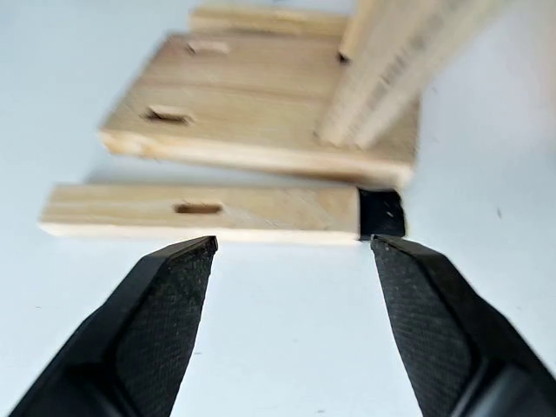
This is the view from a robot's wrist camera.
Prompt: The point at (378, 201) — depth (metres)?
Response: approx. 0.175 metres

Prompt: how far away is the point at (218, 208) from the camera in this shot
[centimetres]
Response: approx. 18.0 centimetres

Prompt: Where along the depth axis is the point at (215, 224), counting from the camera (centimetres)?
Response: approx. 17.3 centimetres

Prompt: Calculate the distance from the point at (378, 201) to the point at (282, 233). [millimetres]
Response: approx. 67 millimetres

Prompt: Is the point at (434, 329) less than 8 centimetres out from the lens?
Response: yep

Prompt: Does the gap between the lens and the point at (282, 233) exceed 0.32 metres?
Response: nope

